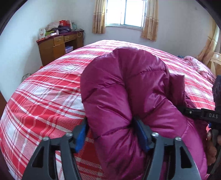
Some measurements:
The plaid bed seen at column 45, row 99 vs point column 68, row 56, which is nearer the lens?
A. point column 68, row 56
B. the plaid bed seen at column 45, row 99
B
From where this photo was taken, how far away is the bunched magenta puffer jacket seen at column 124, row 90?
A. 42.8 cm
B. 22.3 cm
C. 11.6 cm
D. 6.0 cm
C
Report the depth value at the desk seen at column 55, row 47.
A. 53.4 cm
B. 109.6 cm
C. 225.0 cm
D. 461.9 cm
B
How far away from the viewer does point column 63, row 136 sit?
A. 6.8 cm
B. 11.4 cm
A
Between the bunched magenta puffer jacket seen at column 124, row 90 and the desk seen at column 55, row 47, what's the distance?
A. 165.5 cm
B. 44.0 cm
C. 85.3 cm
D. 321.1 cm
A
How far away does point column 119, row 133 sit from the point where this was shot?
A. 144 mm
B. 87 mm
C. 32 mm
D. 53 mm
B
